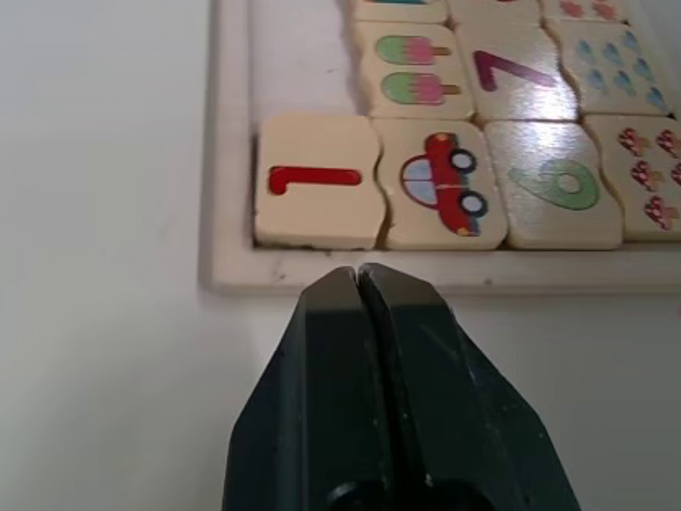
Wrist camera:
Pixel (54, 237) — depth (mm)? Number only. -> 133
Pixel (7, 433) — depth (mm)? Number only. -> 112
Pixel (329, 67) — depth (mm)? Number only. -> 168
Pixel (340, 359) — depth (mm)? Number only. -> 72
